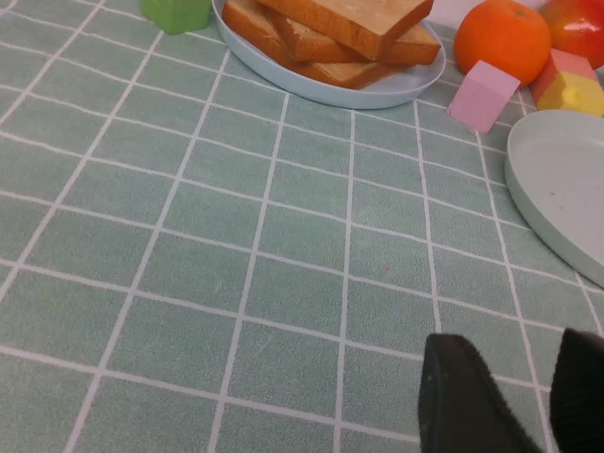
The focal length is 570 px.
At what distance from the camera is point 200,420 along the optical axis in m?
0.210

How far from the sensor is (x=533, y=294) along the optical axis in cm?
30.8

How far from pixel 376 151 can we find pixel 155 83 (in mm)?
144

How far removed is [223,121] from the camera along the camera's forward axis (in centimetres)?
34.1

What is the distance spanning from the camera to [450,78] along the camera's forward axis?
18.38 inches

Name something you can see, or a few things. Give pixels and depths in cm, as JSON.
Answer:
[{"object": "green checked cloth", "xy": [139, 251], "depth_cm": 25.6}]

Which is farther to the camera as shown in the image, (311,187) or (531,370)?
(311,187)

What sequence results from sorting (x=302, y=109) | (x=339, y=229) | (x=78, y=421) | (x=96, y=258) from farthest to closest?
(x=302, y=109) → (x=339, y=229) → (x=96, y=258) → (x=78, y=421)

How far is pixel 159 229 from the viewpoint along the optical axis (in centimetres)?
26.8

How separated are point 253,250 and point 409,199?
0.110 metres

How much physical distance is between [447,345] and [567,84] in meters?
0.391

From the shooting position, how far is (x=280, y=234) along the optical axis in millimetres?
288

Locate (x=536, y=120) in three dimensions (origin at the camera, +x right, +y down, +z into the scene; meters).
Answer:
(0.170, -0.077, 0.418)

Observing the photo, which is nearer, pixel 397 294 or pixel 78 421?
pixel 78 421

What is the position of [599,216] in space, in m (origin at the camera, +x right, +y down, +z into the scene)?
(0.192, -0.007, 0.373)

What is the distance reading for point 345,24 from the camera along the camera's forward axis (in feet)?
1.215

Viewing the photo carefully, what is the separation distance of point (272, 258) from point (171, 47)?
0.188 meters

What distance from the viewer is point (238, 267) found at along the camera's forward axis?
265 millimetres
